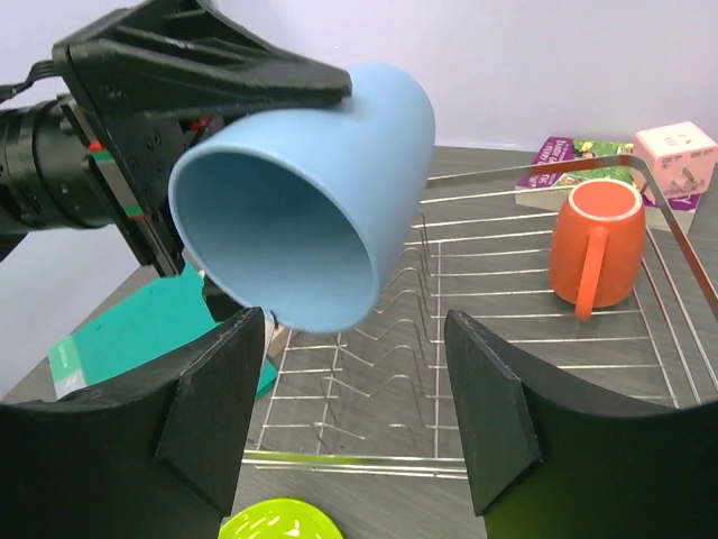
Suppose the lens faces south horizontally: is the orange mug more to the west or east of the image centre? West.
If a robot that mixes up left and right were told to grab the one on the right in this view, which of the orange mug or the light blue cup would it grab? The light blue cup.
Would the orange mug need a longer hook than the light blue cup to pull it in to the camera? Yes.
Were both items moved onto the same ray from the camera without changing their distances, which would be the occluder, the orange mug or the light blue cup? The light blue cup.
